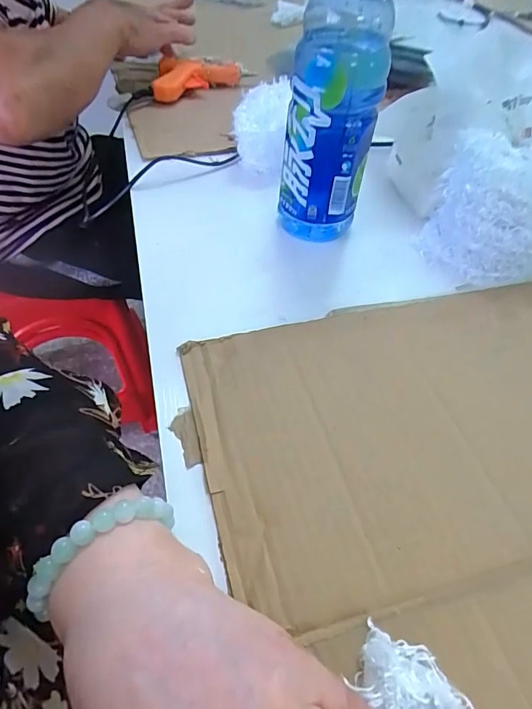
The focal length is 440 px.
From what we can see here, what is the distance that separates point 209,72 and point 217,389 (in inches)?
22.20

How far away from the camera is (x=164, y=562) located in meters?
0.186

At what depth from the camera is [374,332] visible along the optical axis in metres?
0.331

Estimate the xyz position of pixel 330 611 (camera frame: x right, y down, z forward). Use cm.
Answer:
(3.1, 12.4, 21.6)

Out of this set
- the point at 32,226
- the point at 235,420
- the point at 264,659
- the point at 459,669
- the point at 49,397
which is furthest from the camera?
the point at 32,226

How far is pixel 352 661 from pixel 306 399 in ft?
0.457

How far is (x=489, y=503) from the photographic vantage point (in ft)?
0.850

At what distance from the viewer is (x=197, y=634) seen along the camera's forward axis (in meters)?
0.157

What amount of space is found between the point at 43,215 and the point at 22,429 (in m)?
0.610

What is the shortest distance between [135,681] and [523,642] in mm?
180

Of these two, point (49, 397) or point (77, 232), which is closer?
point (49, 397)

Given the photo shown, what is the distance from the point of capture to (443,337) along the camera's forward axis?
0.340 m

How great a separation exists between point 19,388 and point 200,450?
0.344ft

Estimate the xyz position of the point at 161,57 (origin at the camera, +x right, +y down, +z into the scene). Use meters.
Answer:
(-0.157, -0.447, 0.656)

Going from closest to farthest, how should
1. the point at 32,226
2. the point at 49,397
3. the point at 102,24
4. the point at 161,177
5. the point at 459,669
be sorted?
the point at 459,669 < the point at 49,397 < the point at 161,177 < the point at 102,24 < the point at 32,226

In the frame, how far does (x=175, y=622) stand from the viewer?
16.0cm

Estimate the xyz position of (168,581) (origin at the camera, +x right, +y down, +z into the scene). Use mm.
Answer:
(-39, 91, 177)

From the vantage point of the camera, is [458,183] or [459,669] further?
[458,183]

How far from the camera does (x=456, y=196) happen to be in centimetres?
38.0

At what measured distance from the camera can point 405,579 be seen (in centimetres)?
22.7

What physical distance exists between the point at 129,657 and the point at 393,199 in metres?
0.454

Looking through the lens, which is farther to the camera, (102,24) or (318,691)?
(102,24)

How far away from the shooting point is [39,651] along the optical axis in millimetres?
243
